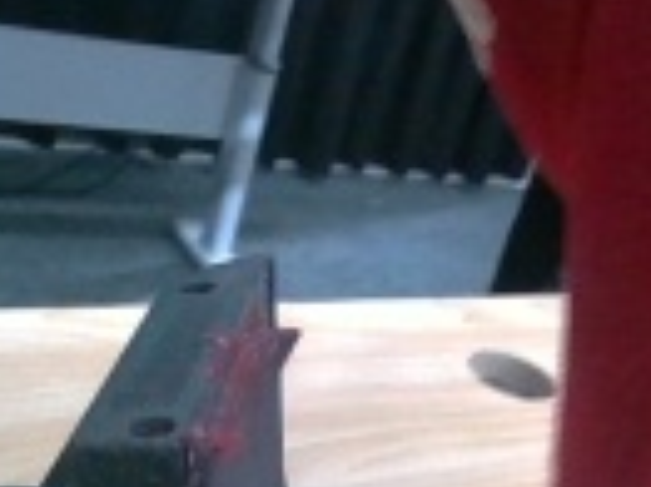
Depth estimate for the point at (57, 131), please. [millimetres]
2245 mm
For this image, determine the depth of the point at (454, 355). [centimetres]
58.4 cm
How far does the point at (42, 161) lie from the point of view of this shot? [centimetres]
227.3 cm
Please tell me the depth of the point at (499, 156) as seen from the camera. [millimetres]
2926 mm
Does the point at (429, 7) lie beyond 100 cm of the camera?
Yes
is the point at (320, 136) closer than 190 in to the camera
Yes
